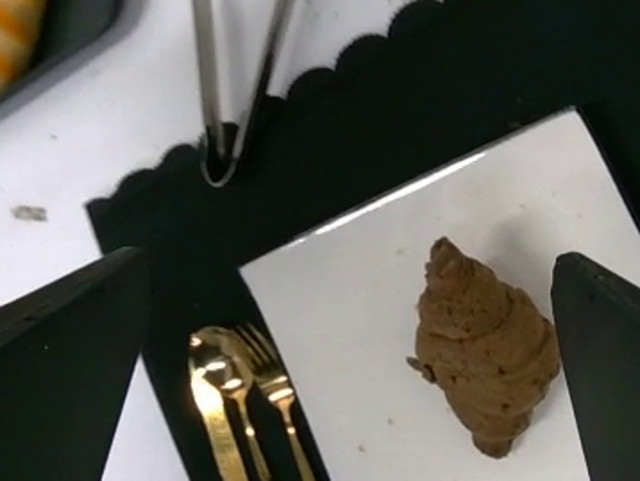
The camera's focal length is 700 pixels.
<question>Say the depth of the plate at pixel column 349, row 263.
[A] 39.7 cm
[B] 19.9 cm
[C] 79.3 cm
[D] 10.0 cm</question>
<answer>[A] 39.7 cm</answer>
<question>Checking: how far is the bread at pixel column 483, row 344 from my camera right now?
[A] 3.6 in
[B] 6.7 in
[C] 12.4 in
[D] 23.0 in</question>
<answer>[C] 12.4 in</answer>
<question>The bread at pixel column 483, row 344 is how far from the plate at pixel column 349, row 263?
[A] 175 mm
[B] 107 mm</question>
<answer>[B] 107 mm</answer>
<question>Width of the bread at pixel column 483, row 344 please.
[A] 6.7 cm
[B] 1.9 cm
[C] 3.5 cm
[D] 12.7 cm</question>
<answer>[A] 6.7 cm</answer>
